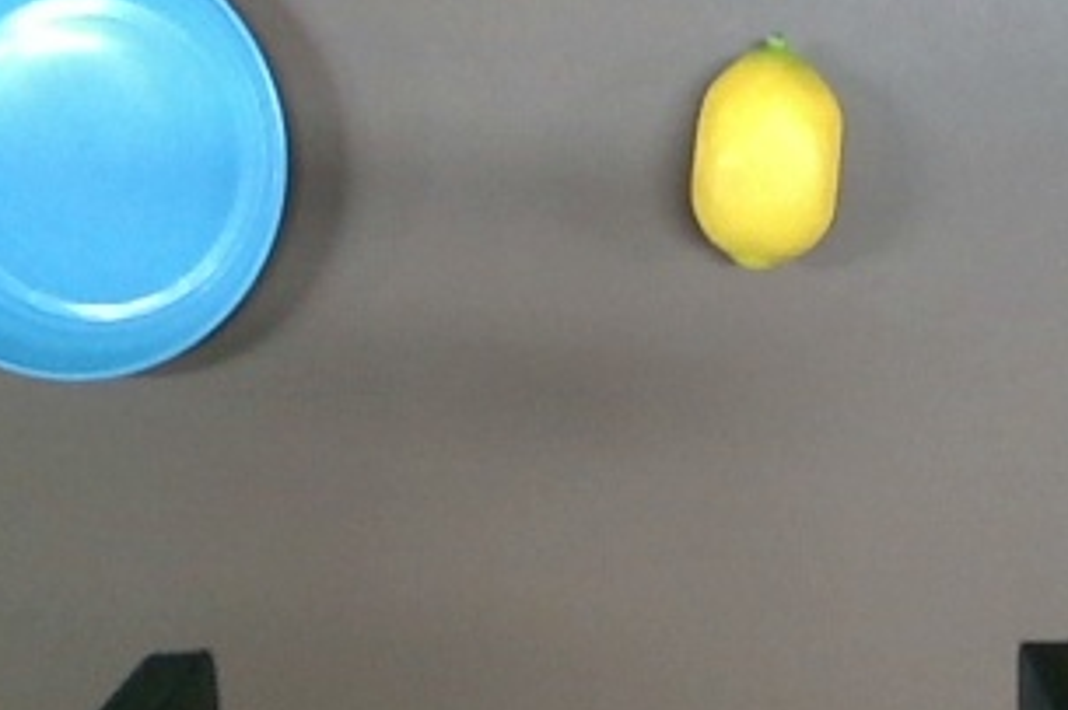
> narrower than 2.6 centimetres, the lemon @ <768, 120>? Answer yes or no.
No
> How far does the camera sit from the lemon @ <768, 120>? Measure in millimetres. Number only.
519
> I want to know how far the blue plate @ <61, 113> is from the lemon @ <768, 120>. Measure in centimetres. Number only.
31.2
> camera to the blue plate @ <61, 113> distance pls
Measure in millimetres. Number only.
587
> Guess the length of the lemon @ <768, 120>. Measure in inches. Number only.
3.6
